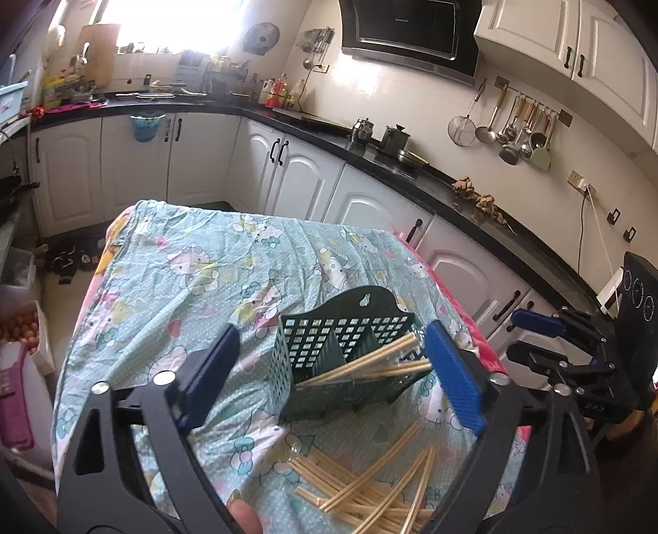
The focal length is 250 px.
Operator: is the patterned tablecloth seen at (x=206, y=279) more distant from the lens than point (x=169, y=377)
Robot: yes
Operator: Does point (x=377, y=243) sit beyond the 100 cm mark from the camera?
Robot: no
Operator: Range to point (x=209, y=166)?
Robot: 131.3 cm
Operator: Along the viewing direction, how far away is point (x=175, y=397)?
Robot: 6.7 cm
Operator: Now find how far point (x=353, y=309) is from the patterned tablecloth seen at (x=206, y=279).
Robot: 26.1 cm
